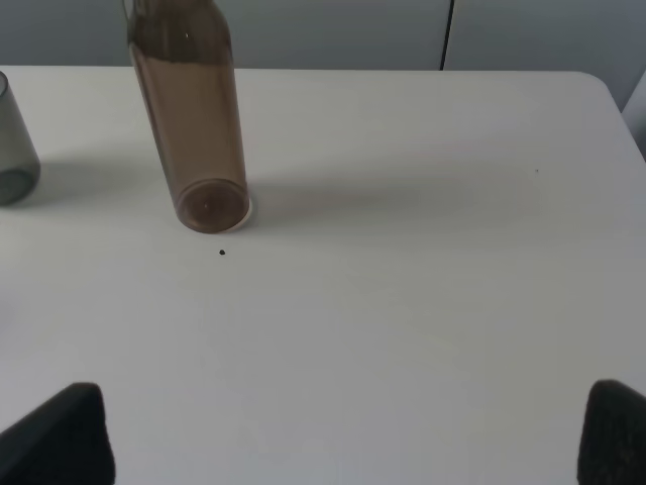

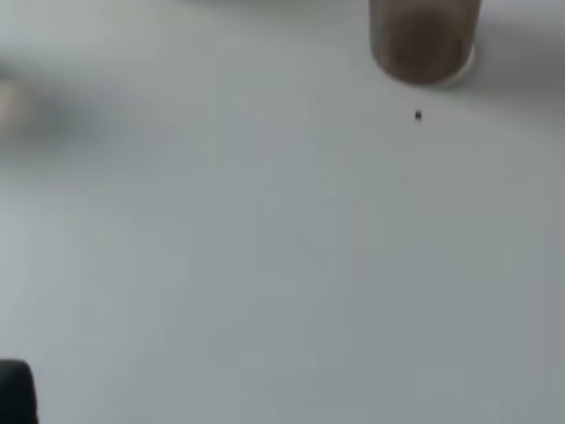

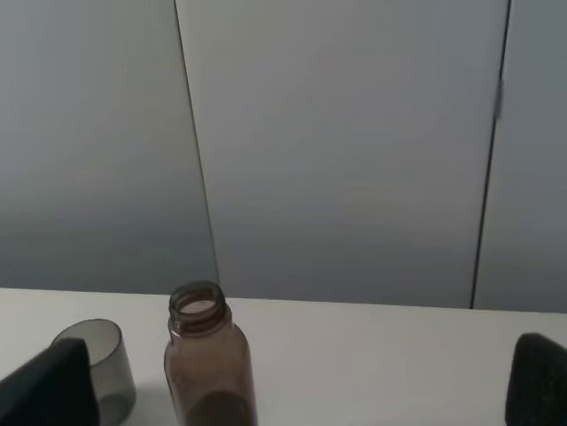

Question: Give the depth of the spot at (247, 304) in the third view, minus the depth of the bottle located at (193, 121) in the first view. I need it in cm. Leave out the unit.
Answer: 26.6

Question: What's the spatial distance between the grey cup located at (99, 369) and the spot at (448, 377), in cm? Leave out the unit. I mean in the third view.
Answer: 35.3

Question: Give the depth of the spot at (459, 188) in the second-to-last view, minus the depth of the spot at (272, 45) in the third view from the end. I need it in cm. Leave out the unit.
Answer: -30.7

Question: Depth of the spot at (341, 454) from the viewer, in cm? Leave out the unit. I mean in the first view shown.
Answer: 38.4

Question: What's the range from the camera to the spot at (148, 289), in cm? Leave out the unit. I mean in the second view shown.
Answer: 44.1

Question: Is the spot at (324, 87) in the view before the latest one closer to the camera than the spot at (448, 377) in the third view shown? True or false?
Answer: true

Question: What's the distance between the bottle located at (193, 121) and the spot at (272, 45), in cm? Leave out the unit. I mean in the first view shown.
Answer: 38.9

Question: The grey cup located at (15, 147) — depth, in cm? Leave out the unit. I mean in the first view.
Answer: 49.2

